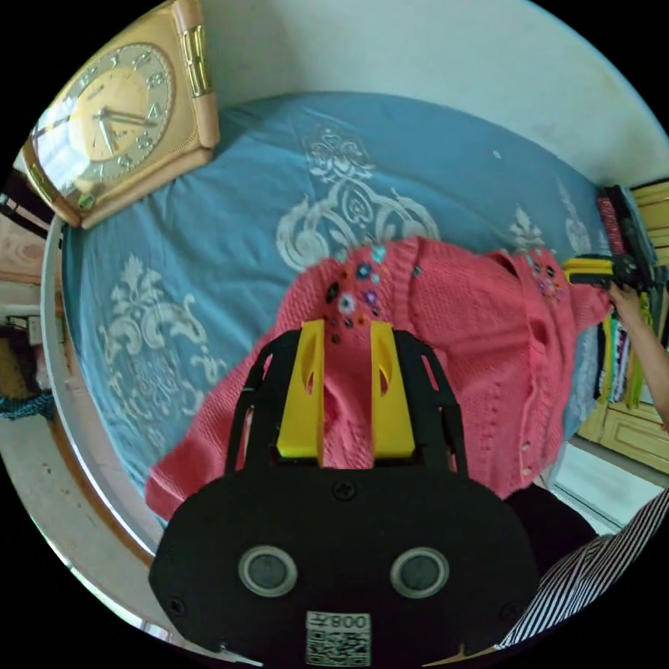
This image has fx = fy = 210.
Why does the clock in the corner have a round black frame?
The clock's frame isn't round and black; it is angular and gold or tan.
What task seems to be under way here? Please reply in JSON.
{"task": "handling or folding a knitted garment on a bed", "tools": "two hand-held grippers"}
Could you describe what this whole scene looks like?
A knitted garment in pinkish red, decorated with colorful flowers, is spread over a blue bed with pale ornamental patterns. A black gripper with yellow fingers reaches over it, and a second yellow-and-black gripper is near a person's hand on the right. A gold-toned clock stands at the upper left, and more fabric items and yellowish cabinets are at the right edge.
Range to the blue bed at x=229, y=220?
24.7 cm from the camera.
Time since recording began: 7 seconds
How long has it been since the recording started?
7 seconds
